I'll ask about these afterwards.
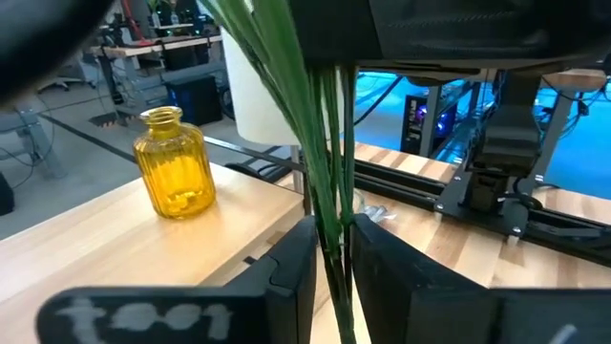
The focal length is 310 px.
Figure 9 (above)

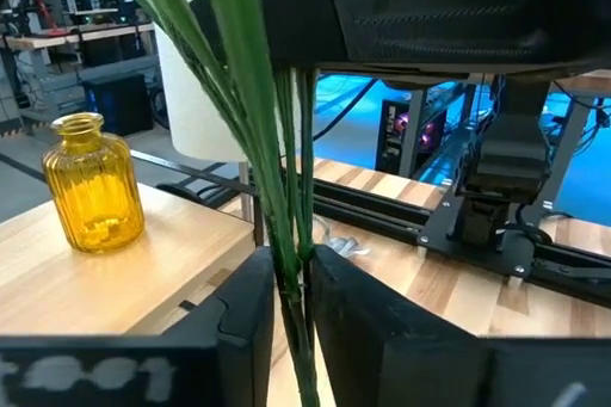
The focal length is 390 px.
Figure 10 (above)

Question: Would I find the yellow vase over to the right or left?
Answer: Left.

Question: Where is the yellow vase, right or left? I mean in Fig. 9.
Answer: Left.

